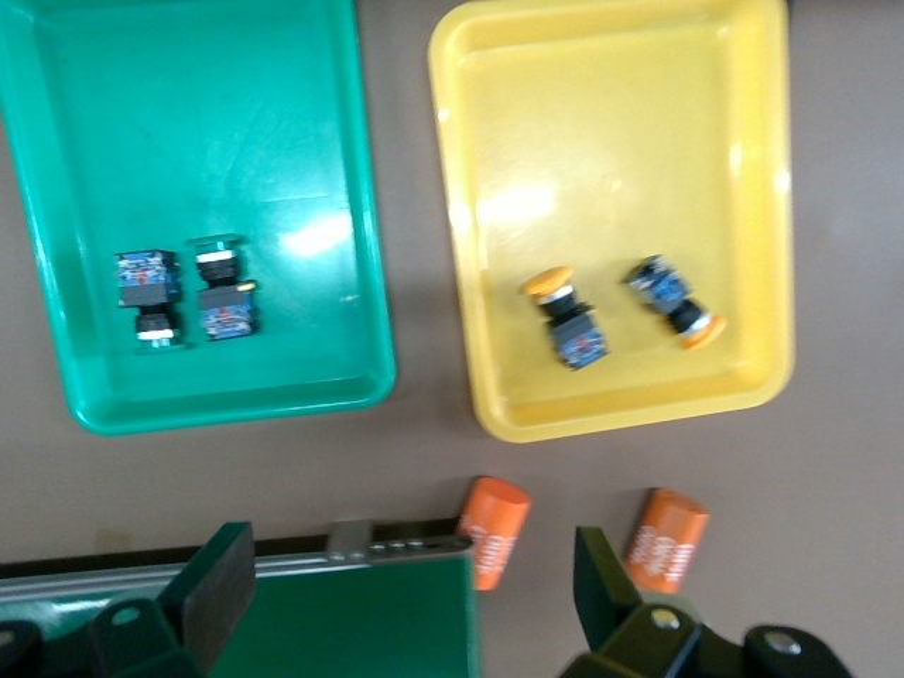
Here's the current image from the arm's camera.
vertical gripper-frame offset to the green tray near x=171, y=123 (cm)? 19.6 up
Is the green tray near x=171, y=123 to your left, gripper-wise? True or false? true
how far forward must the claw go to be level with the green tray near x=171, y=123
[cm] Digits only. 27.7
